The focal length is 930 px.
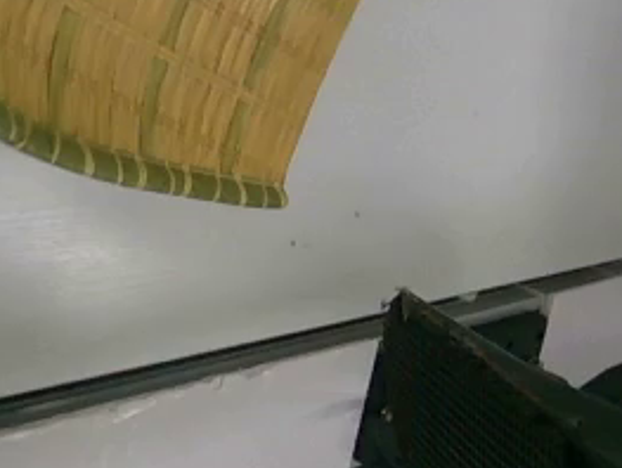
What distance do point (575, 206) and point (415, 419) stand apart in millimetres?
600

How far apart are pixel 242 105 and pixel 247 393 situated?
0.524 feet

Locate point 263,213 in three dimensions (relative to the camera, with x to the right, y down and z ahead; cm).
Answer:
(-2.4, -1.0, 45.2)

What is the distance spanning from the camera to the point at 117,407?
1.341ft

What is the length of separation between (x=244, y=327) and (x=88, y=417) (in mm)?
101

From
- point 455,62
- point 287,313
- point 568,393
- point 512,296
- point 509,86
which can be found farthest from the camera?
point 512,296

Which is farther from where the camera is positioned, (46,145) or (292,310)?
(292,310)

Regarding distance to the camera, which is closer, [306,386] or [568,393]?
[568,393]

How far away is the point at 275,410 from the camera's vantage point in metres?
0.50

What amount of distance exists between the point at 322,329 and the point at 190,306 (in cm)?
10.9

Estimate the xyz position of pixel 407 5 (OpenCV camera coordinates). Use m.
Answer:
(0.048, -0.117, 0.486)

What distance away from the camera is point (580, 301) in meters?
0.75

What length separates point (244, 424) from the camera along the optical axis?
0.48 metres

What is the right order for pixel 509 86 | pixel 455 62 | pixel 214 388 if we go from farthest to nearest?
pixel 509 86, pixel 455 62, pixel 214 388

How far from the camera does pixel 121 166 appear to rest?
334 millimetres

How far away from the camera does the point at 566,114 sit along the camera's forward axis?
653 mm

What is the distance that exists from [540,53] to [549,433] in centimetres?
53.6

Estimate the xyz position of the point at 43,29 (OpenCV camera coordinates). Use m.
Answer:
(-0.094, -0.072, 0.315)

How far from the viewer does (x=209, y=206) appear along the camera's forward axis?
1.385 feet

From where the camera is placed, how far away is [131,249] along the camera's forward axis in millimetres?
395

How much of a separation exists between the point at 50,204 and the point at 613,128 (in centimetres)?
48.4

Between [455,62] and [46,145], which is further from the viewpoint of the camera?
[455,62]

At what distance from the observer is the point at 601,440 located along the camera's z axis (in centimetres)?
9.3
